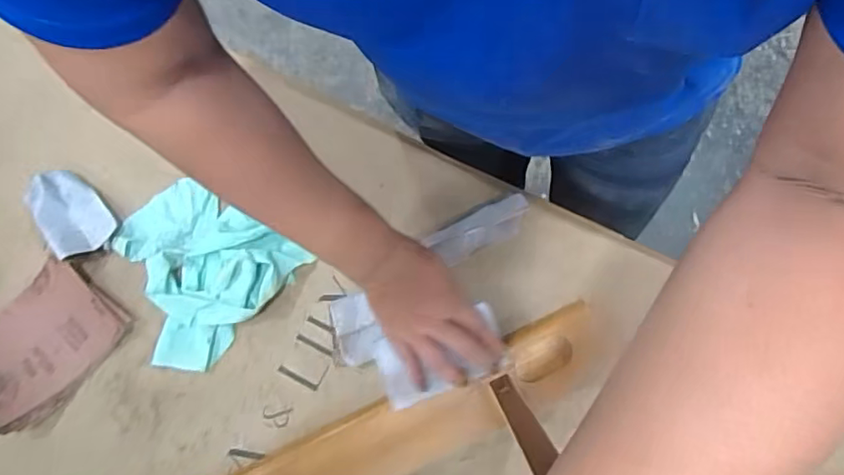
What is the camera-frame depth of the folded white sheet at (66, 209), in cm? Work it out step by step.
Edges: (49, 170), (92, 253)
Actual size across the line of sight ~ 10.0 cm
Apparent size = sqrt((92 - 49)**2 + (253 - 170)**2) = 93 px
Focal length ~ 550 px
Distance from the camera = focal length * actual size / apparent size = 550 * 10.0 / 93 = 59.1 cm
